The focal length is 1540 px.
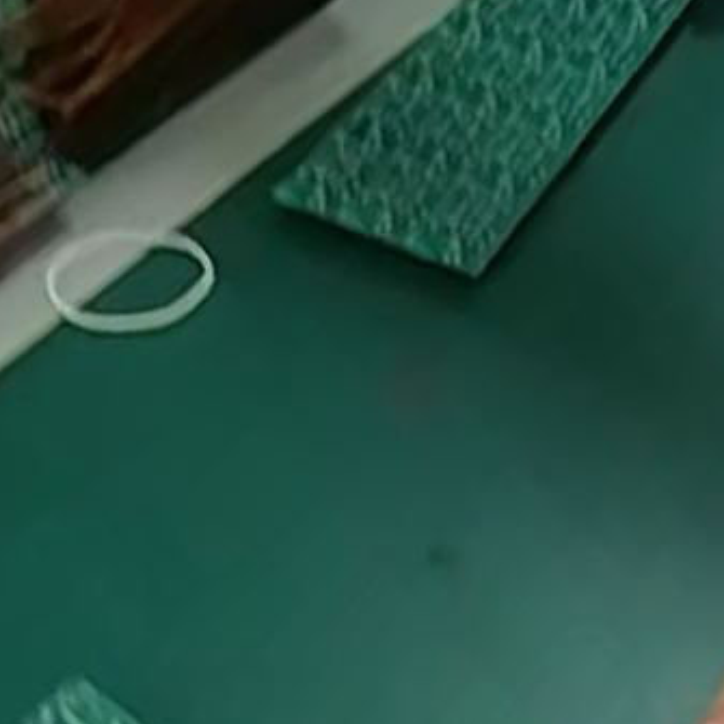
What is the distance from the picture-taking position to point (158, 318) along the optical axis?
0.493 m

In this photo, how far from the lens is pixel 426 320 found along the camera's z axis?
48.1 centimetres

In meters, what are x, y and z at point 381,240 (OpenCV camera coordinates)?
(0.006, -0.039, 0.490)

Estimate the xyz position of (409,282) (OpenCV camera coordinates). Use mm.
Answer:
(15, -25, 488)

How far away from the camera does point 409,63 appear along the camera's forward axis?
54.6 cm

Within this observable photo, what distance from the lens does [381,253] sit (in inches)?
19.41

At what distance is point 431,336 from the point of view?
479mm

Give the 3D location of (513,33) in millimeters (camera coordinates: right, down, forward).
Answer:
(55, -119, 552)

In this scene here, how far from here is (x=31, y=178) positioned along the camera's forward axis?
1.657ft

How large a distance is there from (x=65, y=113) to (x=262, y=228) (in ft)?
0.318

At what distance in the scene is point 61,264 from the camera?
1.645ft

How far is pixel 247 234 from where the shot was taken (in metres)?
0.506

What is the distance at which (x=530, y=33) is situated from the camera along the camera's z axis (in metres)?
0.553
